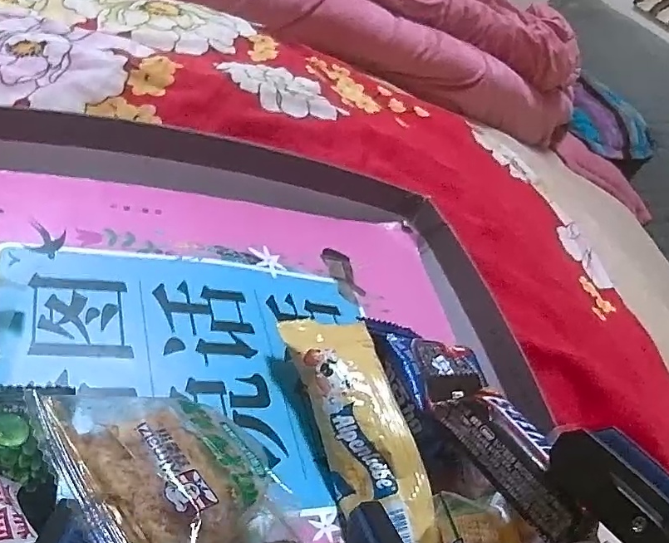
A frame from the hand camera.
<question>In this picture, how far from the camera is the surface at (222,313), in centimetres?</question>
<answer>20.3 centimetres.</answer>
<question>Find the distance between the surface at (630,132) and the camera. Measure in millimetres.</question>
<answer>1378 millimetres.</answer>
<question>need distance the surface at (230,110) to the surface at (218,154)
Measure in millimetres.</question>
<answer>81 millimetres.</answer>
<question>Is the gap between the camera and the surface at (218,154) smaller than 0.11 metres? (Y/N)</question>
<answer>N.</answer>
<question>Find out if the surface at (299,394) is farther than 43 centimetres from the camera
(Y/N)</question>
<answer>N.</answer>
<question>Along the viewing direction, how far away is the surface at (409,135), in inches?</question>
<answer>18.3 inches.</answer>
